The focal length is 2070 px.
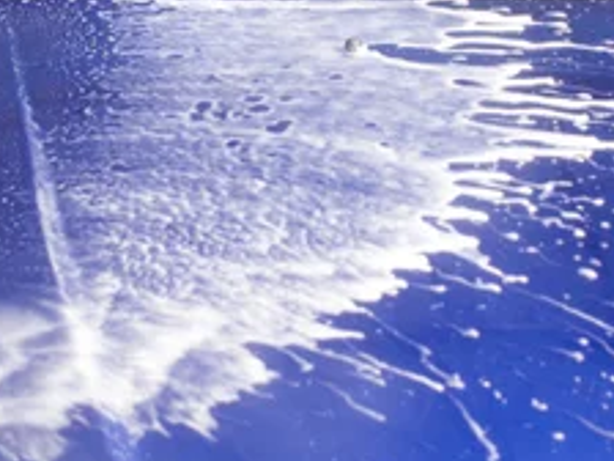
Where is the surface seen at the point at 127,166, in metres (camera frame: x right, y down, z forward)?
(-0.19, -0.07, 2.23)

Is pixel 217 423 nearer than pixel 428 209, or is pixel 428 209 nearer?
pixel 217 423

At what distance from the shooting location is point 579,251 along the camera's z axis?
6.72 ft

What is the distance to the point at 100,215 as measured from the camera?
6.95 ft

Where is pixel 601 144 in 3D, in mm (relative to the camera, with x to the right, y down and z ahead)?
(322, -95, 2284)

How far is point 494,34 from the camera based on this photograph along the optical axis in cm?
265

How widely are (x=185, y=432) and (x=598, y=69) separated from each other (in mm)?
935

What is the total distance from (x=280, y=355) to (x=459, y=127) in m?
0.53

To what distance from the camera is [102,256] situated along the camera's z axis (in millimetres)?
2044

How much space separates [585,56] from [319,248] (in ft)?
2.12

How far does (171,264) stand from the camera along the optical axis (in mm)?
2025

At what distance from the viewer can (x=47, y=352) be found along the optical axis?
6.24 feet

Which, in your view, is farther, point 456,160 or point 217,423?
point 456,160

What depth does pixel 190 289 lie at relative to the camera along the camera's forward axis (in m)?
1.98

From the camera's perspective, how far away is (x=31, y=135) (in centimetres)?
233

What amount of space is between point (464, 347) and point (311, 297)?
0.17m

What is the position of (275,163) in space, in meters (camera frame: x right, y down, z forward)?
(-0.03, -0.07, 2.24)

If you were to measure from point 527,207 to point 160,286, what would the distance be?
40 centimetres

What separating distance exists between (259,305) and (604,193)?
1.37 feet

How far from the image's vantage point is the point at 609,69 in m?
2.52
